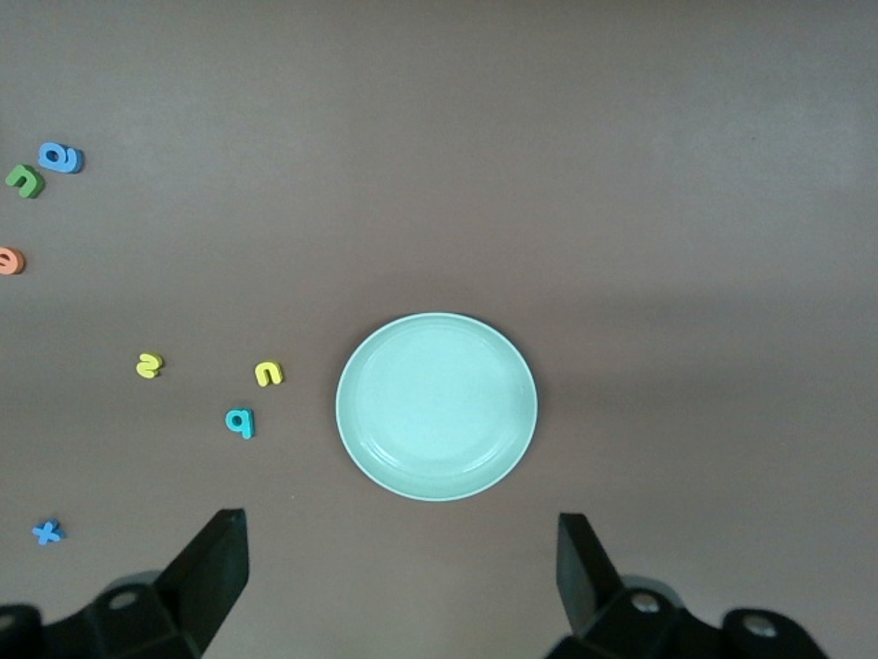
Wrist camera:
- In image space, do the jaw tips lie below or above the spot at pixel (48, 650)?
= above
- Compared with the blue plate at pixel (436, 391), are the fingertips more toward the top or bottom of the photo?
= bottom
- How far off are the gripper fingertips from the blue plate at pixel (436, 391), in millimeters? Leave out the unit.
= 379
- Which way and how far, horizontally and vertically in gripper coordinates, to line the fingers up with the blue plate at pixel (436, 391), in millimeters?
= right 9 / down 46
